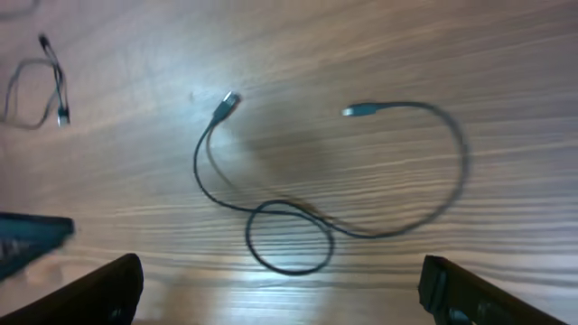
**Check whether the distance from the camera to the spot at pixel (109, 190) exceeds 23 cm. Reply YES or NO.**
YES.

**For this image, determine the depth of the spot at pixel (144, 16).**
40.7 cm.

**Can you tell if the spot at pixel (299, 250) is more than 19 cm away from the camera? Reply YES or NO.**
YES.

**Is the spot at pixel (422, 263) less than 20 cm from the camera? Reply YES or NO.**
NO.

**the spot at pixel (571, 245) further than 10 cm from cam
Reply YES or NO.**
YES.

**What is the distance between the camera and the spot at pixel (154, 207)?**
45.1 cm.

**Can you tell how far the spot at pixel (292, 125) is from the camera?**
35.2 cm.

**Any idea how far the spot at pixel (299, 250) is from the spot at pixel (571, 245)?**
27.1 cm.

